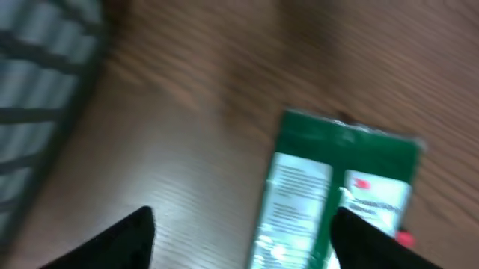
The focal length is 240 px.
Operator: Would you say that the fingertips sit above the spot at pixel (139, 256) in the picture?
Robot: Yes.
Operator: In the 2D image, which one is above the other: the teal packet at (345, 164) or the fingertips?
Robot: In the 2D image, the teal packet at (345, 164) is above the fingertips.
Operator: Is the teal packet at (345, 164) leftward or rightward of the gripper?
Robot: Right, judging by the image.
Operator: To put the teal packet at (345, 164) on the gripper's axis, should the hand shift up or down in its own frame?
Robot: You'd move down.
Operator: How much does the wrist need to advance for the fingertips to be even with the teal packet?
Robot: 12.1 centimeters forward.
